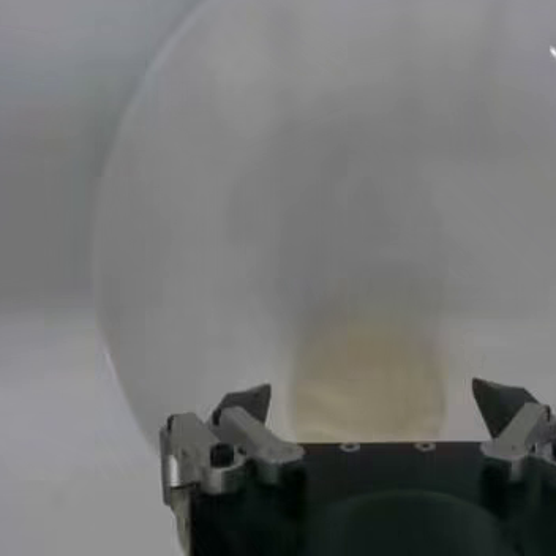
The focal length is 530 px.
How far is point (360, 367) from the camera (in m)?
0.274
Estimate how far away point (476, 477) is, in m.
0.151
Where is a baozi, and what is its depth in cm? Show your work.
Location: (368, 378)
Edges: (293, 380), (445, 376)
Size in the image = √((445 − 293)² + (380 − 376)²) = 152 px
True size ≈ 8.2 cm
Distance from the camera = focal length × true size ÷ size in the image = 530 × 8.2 ÷ 152 = 28.6 cm
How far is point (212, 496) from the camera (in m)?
0.143
